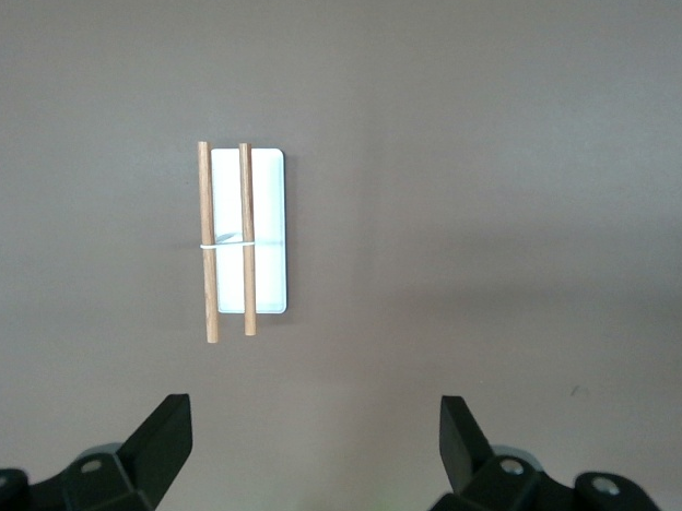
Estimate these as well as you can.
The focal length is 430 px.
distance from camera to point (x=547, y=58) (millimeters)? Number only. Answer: 582
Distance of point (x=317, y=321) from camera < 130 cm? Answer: yep
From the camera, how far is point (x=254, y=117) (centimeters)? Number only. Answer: 60.5
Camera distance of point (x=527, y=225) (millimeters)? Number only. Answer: 616
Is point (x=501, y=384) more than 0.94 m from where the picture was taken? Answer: nope
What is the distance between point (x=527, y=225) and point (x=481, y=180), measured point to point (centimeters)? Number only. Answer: 9.5
